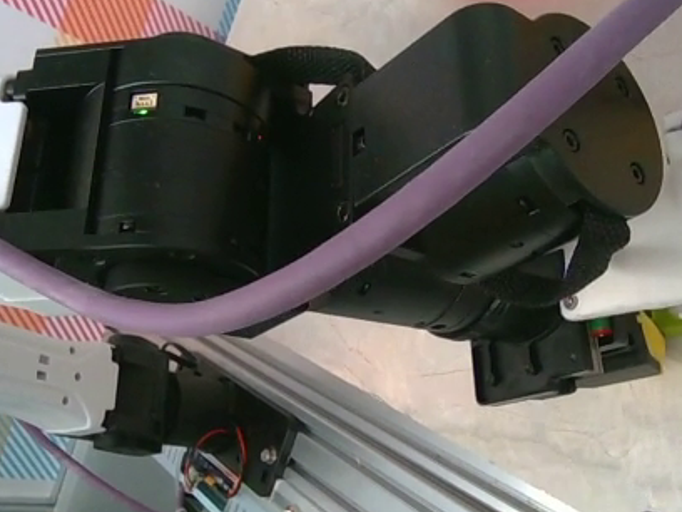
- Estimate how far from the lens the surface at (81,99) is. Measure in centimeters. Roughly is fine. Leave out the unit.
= 19
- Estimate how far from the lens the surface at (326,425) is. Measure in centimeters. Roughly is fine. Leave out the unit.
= 50
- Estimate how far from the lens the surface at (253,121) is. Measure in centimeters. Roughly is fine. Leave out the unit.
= 19
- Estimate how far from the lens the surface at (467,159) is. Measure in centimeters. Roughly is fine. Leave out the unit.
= 12
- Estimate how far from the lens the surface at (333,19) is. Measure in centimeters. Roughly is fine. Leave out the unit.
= 64
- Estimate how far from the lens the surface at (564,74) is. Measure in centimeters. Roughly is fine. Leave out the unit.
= 12
